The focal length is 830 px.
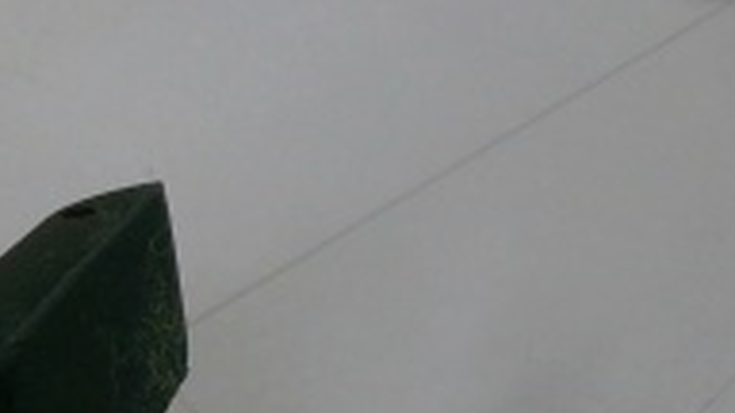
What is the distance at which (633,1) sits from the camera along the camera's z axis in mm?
286

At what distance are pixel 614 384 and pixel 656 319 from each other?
2.3cm

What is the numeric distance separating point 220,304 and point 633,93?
5.55 inches

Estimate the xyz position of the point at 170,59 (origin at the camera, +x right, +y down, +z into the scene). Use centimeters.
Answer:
(-5.7, -4.3, 25.9)

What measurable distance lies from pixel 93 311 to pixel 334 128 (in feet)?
0.52

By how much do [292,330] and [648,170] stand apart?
11.0 centimetres

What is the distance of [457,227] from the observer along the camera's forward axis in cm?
21.4

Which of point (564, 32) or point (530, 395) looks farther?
point (564, 32)

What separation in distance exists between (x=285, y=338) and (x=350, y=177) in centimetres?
5.3

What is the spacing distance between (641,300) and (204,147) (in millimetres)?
122

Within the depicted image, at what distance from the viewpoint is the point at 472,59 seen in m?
0.26

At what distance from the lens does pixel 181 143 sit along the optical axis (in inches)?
9.20

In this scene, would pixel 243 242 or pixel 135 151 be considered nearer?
pixel 243 242

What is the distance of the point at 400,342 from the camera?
0.19m

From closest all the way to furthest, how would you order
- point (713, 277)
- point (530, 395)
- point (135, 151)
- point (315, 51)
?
point (530, 395)
point (713, 277)
point (135, 151)
point (315, 51)

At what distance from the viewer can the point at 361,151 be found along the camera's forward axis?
0.23 meters

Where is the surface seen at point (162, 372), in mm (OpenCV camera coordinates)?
(-24, 20, 101)

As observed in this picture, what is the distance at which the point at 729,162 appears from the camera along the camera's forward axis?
23.3 cm

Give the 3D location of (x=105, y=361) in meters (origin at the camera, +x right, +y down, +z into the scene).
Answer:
(-0.026, 0.016, 0.086)

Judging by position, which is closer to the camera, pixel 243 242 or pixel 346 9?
pixel 243 242

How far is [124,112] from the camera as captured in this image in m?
0.24

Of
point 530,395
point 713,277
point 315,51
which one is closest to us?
point 530,395

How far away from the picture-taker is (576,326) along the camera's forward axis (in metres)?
0.19
